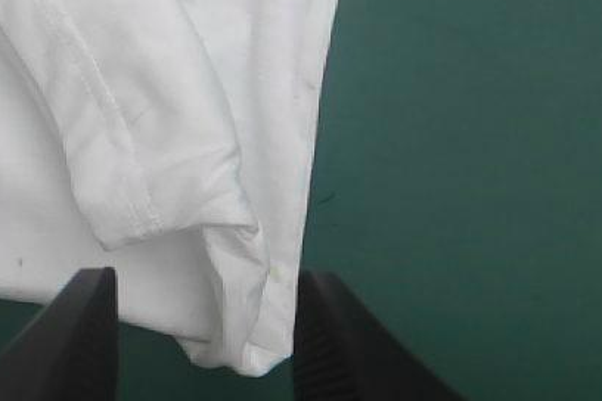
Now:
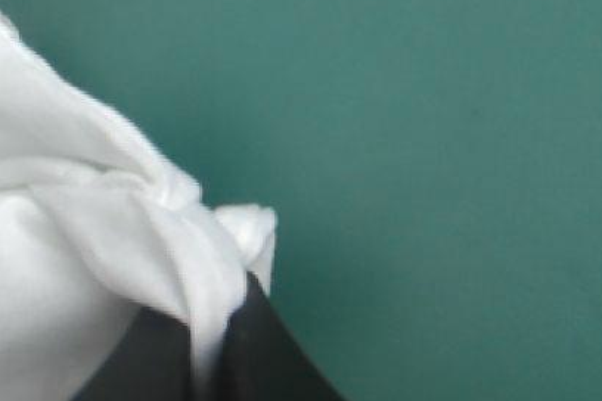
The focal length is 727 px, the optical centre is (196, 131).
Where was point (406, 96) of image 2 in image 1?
out of view
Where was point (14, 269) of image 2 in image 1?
out of view
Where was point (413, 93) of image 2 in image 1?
out of view
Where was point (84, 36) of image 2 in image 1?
out of view
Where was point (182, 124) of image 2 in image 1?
out of view
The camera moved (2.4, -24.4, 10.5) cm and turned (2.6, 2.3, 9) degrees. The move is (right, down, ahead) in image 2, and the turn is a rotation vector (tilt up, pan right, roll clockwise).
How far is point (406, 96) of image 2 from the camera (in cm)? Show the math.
In image 1: out of view, so can't triangulate
Depth by eye ≈ 18.2 cm
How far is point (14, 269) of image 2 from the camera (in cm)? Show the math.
In image 1: out of view, so can't triangulate
Depth by eye ≈ 14.0 cm
